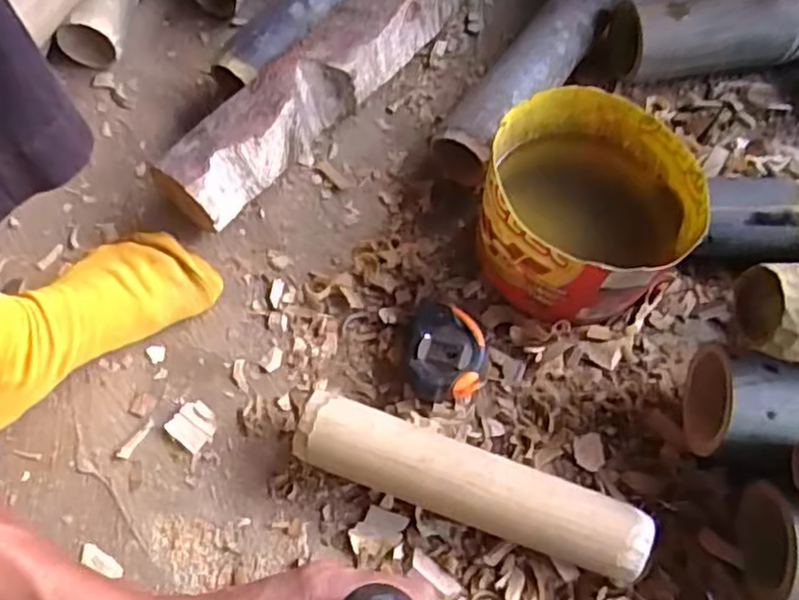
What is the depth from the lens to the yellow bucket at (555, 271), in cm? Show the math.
Edges: (592, 86), (592, 320)
Real span across the line of sight ≈ 18.0 cm
Span in pixels = 320 − 86 = 234 px
Focal length ≈ 690 px
Distance = focal length × real span ÷ span in pixels = 690 × 18.0 ÷ 234 = 53.1 cm
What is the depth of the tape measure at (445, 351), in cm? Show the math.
Edges: (429, 298), (429, 403)
Real span across the line of sight ≈ 7.8 cm
Span in pixels = 403 − 298 = 105 px
Distance = focal length × real span ÷ span in pixels = 690 × 7.8 ÷ 105 = 51.3 cm
